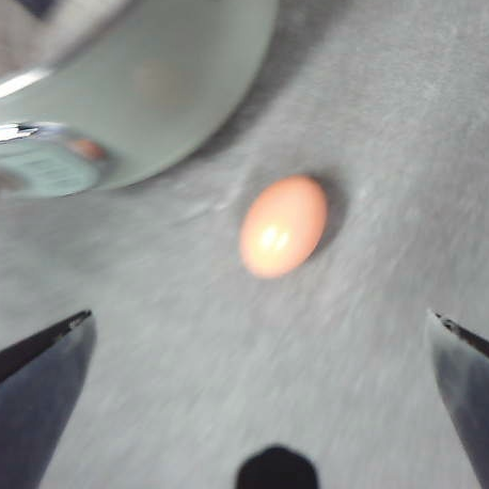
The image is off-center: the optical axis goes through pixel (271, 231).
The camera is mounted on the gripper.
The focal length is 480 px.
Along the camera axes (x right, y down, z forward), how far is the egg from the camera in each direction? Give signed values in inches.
(0.3, -0.1, 10.2)
